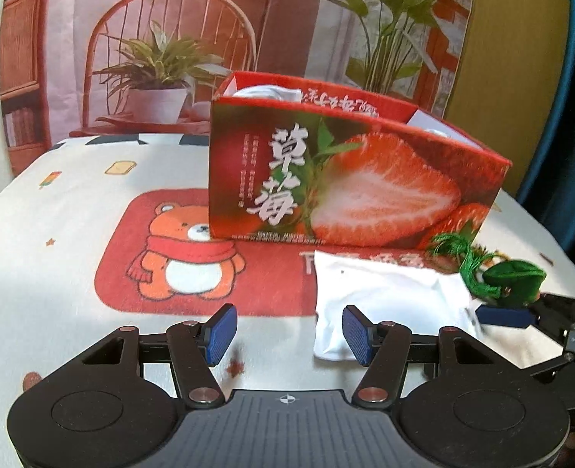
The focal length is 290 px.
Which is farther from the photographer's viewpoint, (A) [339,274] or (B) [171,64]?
(B) [171,64]

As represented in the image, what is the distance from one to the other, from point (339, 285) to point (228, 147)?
0.136m

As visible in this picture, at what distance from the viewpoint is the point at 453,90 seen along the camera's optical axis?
0.573 meters

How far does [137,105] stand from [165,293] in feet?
1.761

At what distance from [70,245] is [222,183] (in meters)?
0.160

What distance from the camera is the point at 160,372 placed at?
14.2 cm

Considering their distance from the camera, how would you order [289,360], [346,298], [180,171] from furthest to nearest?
[180,171]
[346,298]
[289,360]

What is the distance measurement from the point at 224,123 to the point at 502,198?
2.109 ft

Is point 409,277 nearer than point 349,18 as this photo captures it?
Yes

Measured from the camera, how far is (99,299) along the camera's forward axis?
0.174 meters

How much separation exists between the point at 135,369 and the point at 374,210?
0.230 meters

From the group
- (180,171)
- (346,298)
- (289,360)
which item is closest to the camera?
(289,360)

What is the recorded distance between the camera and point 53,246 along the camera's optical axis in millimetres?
202

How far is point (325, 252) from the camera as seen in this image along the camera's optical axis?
262 millimetres

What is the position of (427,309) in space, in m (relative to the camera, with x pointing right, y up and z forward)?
(0.111, -0.060, 0.201)

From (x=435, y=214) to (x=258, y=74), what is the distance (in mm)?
292

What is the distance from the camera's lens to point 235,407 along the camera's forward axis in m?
0.054

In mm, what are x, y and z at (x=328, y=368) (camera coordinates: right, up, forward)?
(27, -86, 168)

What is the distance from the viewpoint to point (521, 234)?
1.279 feet

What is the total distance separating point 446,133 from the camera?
1.068 ft

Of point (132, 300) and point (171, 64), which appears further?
point (171, 64)

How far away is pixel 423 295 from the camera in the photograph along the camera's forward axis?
0.700 feet

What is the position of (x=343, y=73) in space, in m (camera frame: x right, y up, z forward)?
(0.123, 0.355, 0.551)
